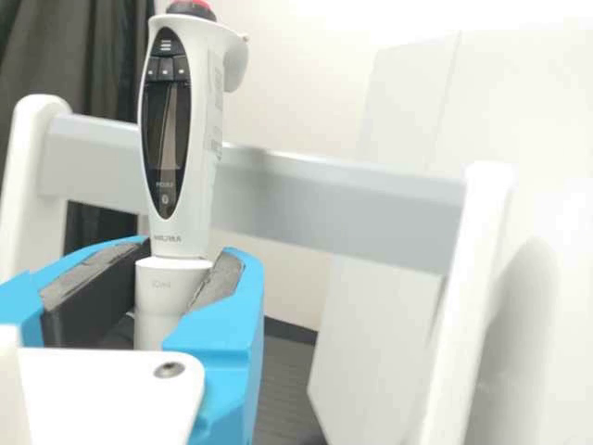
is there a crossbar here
Yes

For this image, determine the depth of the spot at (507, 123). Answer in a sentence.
It's roughly 0.252 m from the lens.

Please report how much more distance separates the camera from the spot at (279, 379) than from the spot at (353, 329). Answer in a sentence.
Depth difference is 0.207 m.

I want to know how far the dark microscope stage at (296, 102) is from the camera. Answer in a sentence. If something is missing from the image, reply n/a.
n/a

